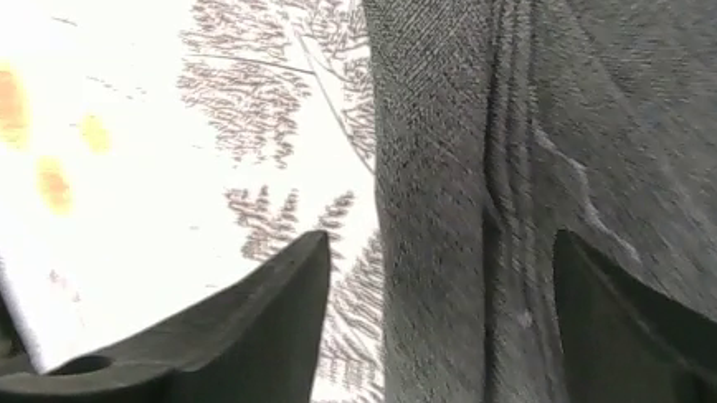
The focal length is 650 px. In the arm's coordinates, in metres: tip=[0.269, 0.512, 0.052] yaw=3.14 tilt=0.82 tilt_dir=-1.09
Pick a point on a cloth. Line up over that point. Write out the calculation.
Cloth: at (712, 76)
Spot straight below the gripper: (488, 219)
Gap right in the picture: about 0.054 m
Gap up in the picture: about 0.038 m
Picture right, in the arm's axes = (cos(yaw), sin(yaw)) = (cos(3.14), sin(3.14)) = (-1.000, 0.002)
Picture up, in the arm's axes = (-sin(yaw), cos(yaw)) = (-0.002, -1.000)
Move = gap right * picture right + gap up * picture up = 0.054 * (-1.000, 0.002) + 0.038 * (-0.002, -1.000) = (-0.054, -0.038) m
New position = tip + move = (0.269, 0.512) + (-0.054, -0.038) = (0.215, 0.474) m
Length of the move = sqrt((-0.054)^2 + (-0.038)^2) = 0.066 m
Already lined up (within 0.02 m)? 0.066 >= 0.02, so no
